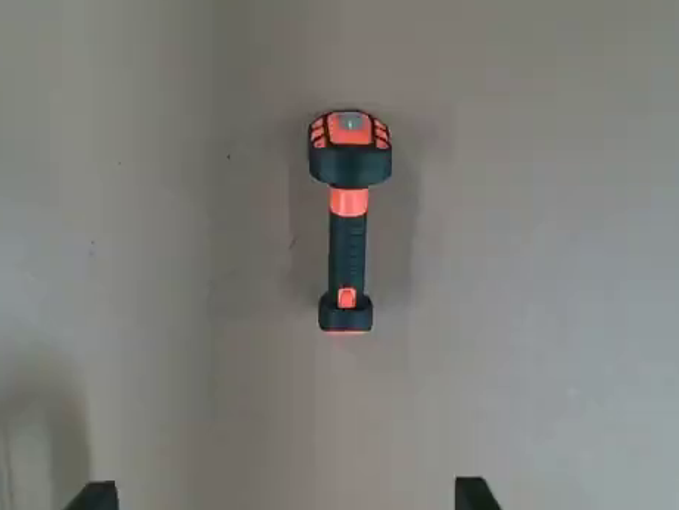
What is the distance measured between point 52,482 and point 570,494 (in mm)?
539

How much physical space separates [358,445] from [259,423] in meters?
0.103

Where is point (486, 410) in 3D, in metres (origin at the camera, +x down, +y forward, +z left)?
(0.157, 0.571, -0.148)

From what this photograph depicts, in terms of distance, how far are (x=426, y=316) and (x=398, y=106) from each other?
7.87 inches

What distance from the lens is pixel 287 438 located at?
570 mm

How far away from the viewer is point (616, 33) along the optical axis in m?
0.531

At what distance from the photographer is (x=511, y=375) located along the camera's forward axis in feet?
1.861

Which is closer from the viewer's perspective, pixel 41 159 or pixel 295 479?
pixel 41 159

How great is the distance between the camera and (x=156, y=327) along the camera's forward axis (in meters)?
0.553

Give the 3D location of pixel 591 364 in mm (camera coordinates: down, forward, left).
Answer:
(110, 568, -250)

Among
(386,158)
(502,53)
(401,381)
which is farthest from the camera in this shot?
(401,381)

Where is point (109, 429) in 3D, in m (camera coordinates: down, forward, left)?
(0.178, 0.564, 0.234)

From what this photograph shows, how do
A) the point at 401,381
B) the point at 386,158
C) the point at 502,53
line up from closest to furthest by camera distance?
the point at 386,158, the point at 502,53, the point at 401,381

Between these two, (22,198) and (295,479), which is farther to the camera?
(295,479)

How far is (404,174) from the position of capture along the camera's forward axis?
0.541m

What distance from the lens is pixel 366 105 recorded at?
0.533 meters

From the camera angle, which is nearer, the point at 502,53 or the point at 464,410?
the point at 502,53

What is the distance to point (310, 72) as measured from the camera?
528 mm

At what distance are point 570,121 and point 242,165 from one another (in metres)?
0.308

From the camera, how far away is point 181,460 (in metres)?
0.570

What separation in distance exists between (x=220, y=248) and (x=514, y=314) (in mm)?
293

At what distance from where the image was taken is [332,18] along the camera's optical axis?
523 millimetres

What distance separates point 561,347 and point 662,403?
121 mm
